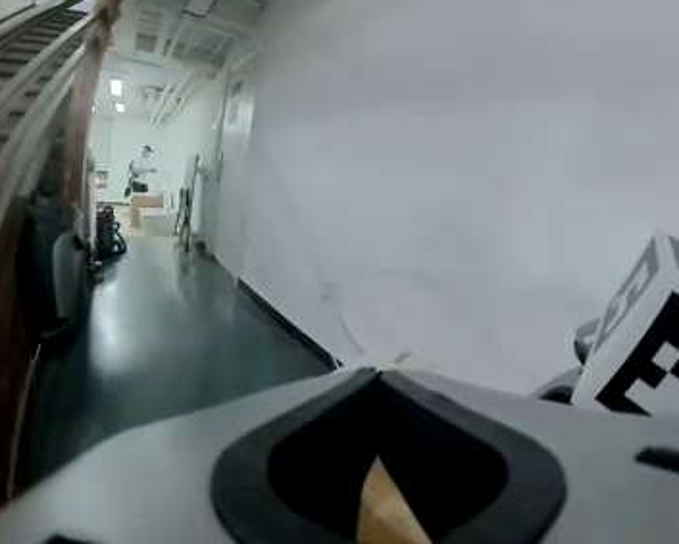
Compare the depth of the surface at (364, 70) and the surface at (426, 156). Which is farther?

surface at (364, 70)

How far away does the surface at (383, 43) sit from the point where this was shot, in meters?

1.04

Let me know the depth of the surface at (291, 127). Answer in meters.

1.68

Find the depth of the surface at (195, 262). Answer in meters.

3.01

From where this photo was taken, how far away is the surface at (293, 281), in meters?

1.75

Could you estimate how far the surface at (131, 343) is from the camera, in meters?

1.51

